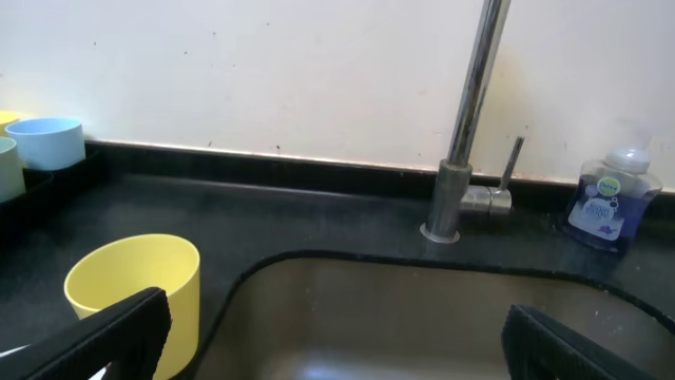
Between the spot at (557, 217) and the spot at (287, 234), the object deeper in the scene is the spot at (557, 217).
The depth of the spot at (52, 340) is 2.5 inches.
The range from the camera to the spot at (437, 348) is 15.4 inches.
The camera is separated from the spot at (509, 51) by 15.8 inches.
